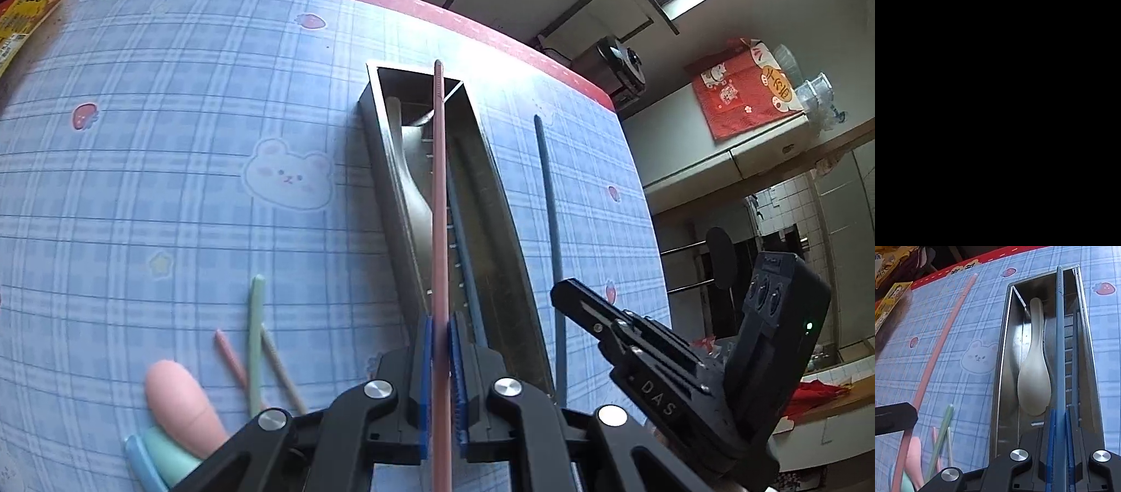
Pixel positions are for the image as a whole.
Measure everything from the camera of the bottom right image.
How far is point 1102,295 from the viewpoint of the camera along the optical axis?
0.247 meters

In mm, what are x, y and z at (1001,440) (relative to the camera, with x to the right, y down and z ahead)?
(1, 65, 198)

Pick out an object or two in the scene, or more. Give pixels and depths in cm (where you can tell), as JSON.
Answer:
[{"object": "blue chopstick", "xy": [1058, 349]}, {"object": "metal tray", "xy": [1002, 345], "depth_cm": 23.5}]

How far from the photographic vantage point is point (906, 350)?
42.6 cm

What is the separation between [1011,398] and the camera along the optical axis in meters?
0.226

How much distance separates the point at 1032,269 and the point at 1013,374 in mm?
205

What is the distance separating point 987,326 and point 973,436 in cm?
15.9

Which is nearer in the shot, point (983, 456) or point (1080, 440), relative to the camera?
point (1080, 440)

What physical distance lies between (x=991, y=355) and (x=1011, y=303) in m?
0.073

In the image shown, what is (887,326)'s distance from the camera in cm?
48.8

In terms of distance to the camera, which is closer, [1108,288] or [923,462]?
[1108,288]

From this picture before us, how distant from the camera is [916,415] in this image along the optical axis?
153 millimetres

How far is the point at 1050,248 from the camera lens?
1.157 ft

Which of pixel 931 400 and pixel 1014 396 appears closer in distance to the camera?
pixel 1014 396

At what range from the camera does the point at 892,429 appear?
0.138 metres

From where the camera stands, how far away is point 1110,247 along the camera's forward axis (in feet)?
0.926

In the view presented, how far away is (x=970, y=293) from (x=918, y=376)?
176 mm

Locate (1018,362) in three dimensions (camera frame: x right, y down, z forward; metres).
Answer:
(0.023, -0.007, 0.252)
